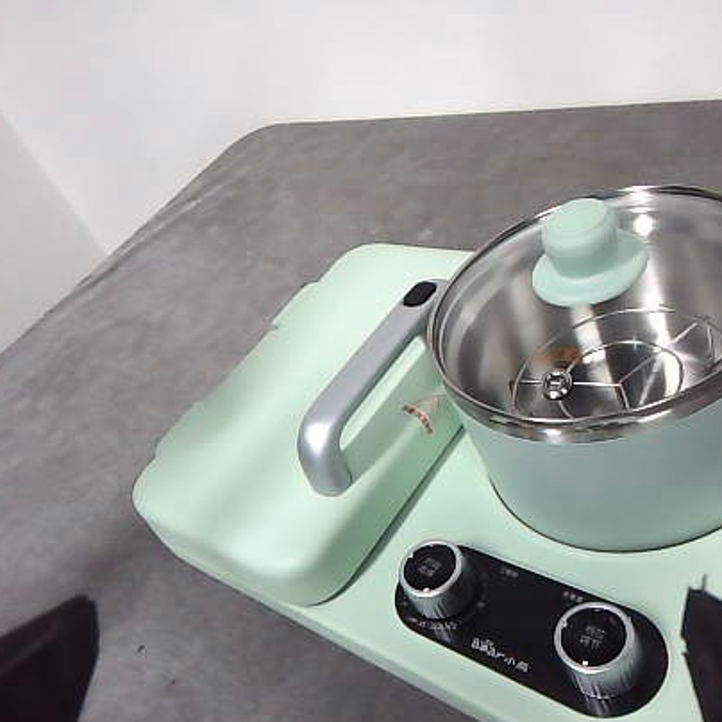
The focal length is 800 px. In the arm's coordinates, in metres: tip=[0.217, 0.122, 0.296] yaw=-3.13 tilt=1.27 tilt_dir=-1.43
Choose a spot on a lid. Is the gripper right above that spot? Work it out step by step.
Lid: at (617, 304)
Going straight down, the gripper lands: below the image
Error right in the image ≈ 0.059 m
Error up in the image ≈ 0.234 m
Image right, in the arm's axes = (cos(yaw), sin(yaw)) = (cos(-3.13), sin(-3.13)) = (-1.000, -0.012)
Image up, in the arm's axes = (-sin(yaw), cos(yaw)) = (0.012, -1.000)
Move = error right × image right + error up × image up = 0.059 × (-1.000, -0.012) + 0.234 × (0.012, -1.000) = (-0.056, -0.235) m
Target = tip + move = (0.217, 0.122) + (-0.056, -0.235) = (0.161, -0.113) m
Distance to move = √((-0.056)² + (-0.235)²) = 0.242 m
Lined up (within 0.02 m)? 0.242 ≥ 0.02, so no
